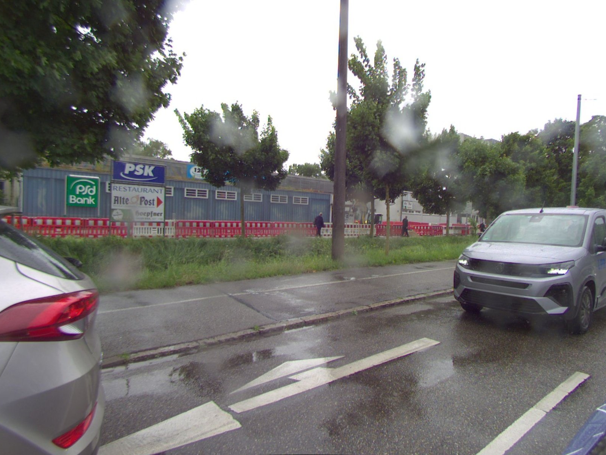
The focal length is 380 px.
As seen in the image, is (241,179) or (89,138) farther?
(241,179)

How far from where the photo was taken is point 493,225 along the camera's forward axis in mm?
6776

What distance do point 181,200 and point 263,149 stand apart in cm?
1736

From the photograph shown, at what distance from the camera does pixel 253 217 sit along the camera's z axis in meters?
37.1

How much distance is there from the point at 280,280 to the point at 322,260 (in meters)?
2.55

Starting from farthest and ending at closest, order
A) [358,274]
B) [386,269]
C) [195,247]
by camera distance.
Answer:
[195,247], [386,269], [358,274]

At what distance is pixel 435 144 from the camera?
95.9 feet

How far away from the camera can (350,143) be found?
12768mm

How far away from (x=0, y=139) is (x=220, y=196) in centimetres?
2806

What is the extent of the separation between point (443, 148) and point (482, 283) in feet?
85.3

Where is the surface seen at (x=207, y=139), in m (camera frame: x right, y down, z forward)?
(-4.17, -3.68, 16.38)

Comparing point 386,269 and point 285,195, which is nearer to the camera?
point 386,269

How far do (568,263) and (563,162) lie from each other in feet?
175

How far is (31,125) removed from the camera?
646 centimetres

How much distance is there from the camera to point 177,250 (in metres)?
15.0

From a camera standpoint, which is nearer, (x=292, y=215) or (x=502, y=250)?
(x=502, y=250)

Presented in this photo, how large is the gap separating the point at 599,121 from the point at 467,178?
3130 cm

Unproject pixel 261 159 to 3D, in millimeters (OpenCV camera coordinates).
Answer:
(-1865, -2950, 16909)

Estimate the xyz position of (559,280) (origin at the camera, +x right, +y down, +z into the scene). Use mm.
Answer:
(3438, 688, 5009)

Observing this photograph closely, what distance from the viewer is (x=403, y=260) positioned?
12928 millimetres

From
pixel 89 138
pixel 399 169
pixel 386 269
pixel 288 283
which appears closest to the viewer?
pixel 89 138

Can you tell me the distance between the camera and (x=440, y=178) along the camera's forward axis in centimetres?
3018

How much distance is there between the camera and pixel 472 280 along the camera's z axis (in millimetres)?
5741
